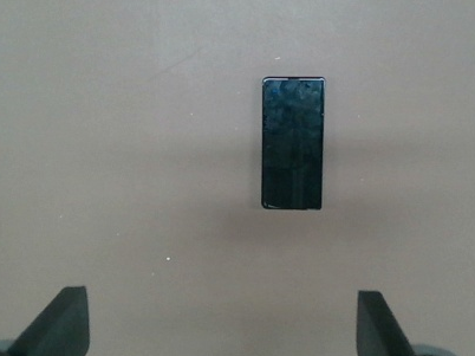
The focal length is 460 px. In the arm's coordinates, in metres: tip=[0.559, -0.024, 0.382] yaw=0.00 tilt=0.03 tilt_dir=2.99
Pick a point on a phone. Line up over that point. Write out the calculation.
Phone: at (292, 99)
Going straight down, the gripper lands at: (255, 148)
Error right in the image ≈ 0.043 m
Error up in the image ≈ 0.058 m
Image right, in the arm's axes = (cos(yaw), sin(yaw)) = (cos(0.00), sin(0.00)) = (1.000, 0.000)
Image up, in the arm's axes = (-sin(yaw), cos(yaw)) = (0.000, 1.000)
Move = error right × image right + error up × image up = 0.043 × (1.000, 0.000) + 0.058 × (0.000, 1.000) = (0.043, 0.058) m
New position = tip + move = (0.559, -0.024) + (0.043, 0.058) = (0.602, 0.034) m
Length of the move = √(0.043² + 0.058²) = 0.072 m
Lined up before moving (within 0.02 m)? 0.072 ≥ 0.02, so no
